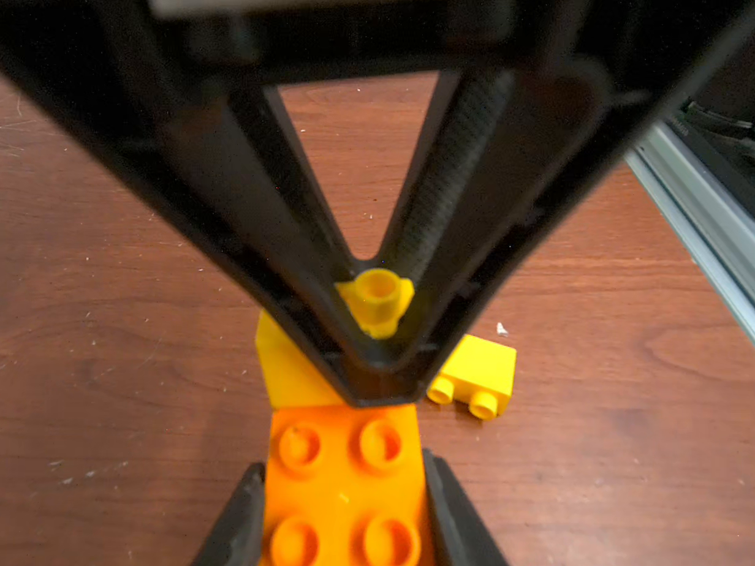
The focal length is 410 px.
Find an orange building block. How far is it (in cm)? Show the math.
Location: (348, 532)
Endpoints: (265, 505), (426, 505)
Apparent size = 426 − 265 = 161 px
Real size ≈ 3.1 cm
Depth = focal length × real size / apparent size = 410 × 3.1 / 161 = 7.9 cm
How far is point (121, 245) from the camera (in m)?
0.222
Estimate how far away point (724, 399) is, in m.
0.157
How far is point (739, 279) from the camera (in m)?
0.205
